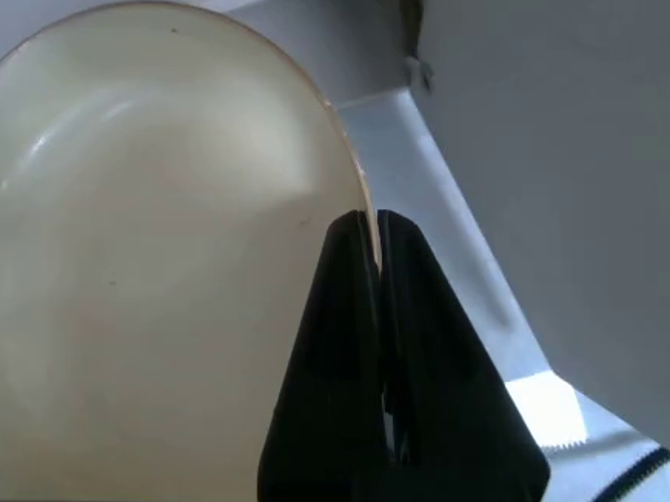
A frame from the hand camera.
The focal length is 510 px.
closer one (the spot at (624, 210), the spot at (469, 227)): the spot at (624, 210)
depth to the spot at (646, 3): 19 cm
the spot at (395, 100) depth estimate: 73 cm
